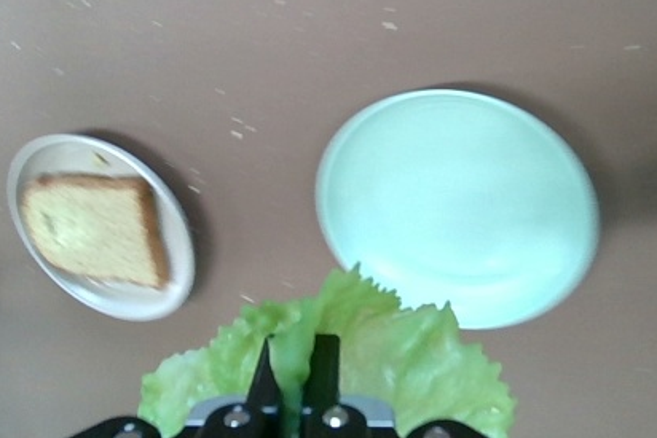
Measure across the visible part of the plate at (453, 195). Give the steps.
Actual size ≈ 20.1 cm
Edge pixels: (326, 153), (592, 256)
Size in the image = √((592 - 326)² + (256 - 153)²) = 285 px
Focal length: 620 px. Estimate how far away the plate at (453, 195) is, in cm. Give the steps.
Depth = focal length × actual size / size in the image = 620 × 20.1 / 285 = 43.7 cm
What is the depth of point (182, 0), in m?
0.474
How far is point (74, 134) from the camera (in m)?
0.570
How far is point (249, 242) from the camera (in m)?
0.557
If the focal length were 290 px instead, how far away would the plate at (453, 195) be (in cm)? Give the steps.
Depth = focal length × actual size / size in the image = 290 × 20.1 / 285 = 20.5 cm
